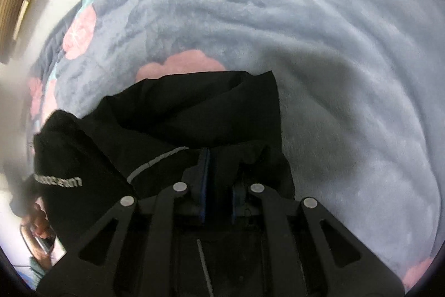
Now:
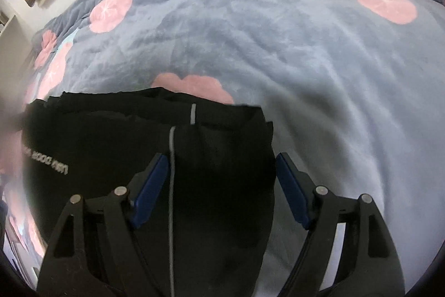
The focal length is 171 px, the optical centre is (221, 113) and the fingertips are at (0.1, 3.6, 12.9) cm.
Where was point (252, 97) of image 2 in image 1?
[241, 54]
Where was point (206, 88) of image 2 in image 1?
[190, 64]
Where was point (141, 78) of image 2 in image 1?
[125, 81]
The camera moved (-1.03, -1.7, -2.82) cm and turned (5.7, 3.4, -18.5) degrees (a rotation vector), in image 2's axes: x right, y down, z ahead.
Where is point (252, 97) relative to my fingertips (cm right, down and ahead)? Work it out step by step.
Match in image 1: (241, 54)
Lens distortion: too large to triangulate
Depth by eye ≈ 19.8 cm
Right of the camera = (x - centre x) * depth / focal length = (252 - 221) * 19.8 / 171 = 3.6 cm
Down from the camera = (y - centre y) * depth / focal length = (97 - 113) * 19.8 / 171 = -1.9 cm
From the fingertips = (right, down, depth) - fingertips = (3.6, -1.9, 19.8) - (0.1, 3.6, 12.9) = (3.5, -5.5, 6.9) cm
Between the fingers? no
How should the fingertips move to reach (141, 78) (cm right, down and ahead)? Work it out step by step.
Match in image 1: (125, 81)
Lens distortion: too large to triangulate
Depth by eye ≈ 25.1 cm
Right of the camera ≈ -12.9 cm
Down from the camera ≈ -5.7 cm
From the fingertips = (right, down, depth) - fingertips = (-12.9, -5.7, 25.1) - (0.1, 3.6, 12.9) = (-13.0, -9.3, 12.2) cm
Between the fingers? no
